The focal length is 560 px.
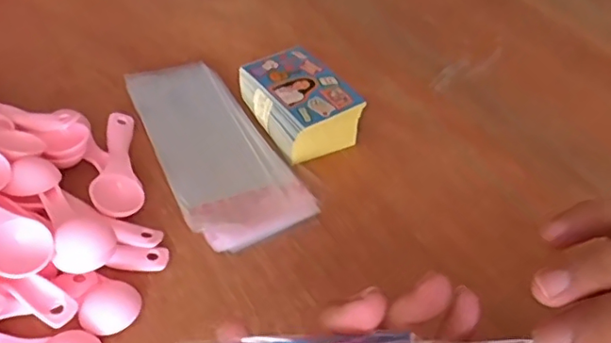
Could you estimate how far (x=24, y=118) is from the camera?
441mm

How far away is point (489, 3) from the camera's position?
68.9 cm

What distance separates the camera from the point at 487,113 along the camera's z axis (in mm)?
522

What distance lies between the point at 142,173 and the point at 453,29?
1.276ft

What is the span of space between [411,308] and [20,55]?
1.642 feet

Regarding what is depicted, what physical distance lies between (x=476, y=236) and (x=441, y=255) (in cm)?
3.6

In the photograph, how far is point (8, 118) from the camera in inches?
17.26

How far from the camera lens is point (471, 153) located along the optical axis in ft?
1.571

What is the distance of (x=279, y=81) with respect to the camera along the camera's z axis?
0.470 m

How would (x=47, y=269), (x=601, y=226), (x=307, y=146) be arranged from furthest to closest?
1. (x=307, y=146)
2. (x=47, y=269)
3. (x=601, y=226)

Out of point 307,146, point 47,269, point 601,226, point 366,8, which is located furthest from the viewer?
point 366,8

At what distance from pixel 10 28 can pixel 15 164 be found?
0.280m

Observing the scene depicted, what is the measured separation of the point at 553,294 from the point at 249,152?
30.1cm

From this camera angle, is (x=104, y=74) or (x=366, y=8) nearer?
(x=104, y=74)

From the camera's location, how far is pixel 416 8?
67.2cm

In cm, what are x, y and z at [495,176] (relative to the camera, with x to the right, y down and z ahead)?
(15.5, 0.4, 46.0)

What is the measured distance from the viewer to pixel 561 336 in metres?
0.196

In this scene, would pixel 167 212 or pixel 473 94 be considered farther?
pixel 473 94

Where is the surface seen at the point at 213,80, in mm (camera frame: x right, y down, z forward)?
(-86, -85, 525)

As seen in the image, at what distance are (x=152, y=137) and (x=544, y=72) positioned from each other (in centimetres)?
39.9

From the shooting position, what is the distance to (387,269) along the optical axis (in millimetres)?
392

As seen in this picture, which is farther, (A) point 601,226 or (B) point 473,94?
(B) point 473,94

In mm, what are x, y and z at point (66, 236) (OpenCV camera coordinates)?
(-147, 40, 347)
